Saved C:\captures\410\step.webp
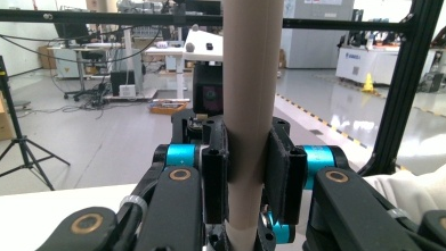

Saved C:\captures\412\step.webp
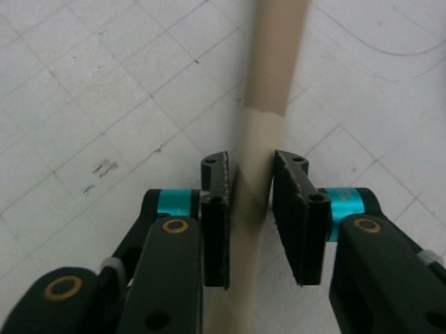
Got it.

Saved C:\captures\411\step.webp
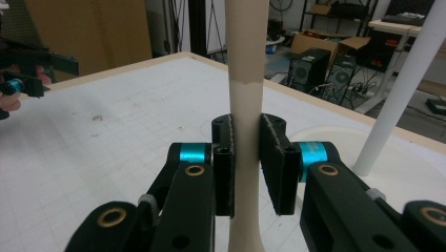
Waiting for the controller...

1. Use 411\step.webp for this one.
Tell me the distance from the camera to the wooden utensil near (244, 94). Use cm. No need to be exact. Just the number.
9
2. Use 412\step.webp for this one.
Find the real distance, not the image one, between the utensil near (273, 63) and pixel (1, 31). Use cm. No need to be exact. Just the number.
12
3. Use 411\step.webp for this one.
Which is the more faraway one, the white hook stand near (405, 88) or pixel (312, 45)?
pixel (312, 45)
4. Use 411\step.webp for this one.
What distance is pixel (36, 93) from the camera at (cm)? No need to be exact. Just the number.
28
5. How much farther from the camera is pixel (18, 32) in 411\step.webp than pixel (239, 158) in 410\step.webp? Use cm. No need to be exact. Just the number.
182
